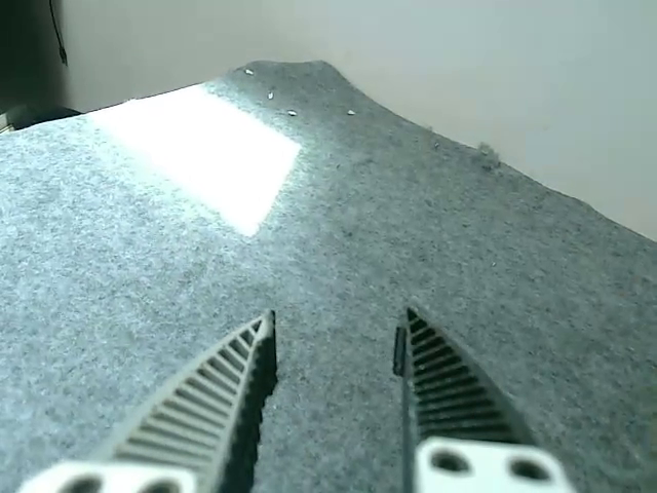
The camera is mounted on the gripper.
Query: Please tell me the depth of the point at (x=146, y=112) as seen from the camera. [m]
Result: Approx. 0.372 meters.
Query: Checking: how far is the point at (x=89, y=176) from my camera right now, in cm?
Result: Approx. 30.8 centimeters.
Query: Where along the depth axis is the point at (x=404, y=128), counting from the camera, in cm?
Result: Approx. 42.0 centimeters.
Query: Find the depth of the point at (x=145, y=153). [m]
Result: Approx. 0.334 meters.
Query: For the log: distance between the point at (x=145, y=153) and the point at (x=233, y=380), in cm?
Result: Approx. 27.5 centimeters.
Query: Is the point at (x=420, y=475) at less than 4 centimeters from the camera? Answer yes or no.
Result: No.
